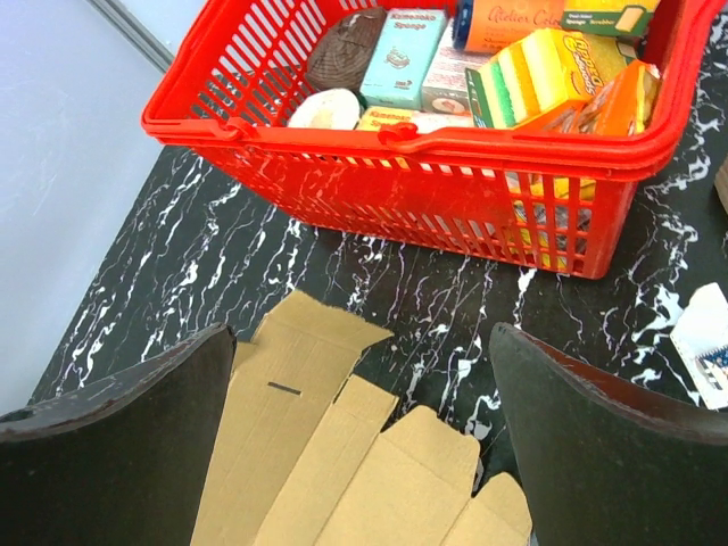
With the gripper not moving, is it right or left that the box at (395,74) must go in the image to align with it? left
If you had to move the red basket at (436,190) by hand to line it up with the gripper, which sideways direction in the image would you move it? left
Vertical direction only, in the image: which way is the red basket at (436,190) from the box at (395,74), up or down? down
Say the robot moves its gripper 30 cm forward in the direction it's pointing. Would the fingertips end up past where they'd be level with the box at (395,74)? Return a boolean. False
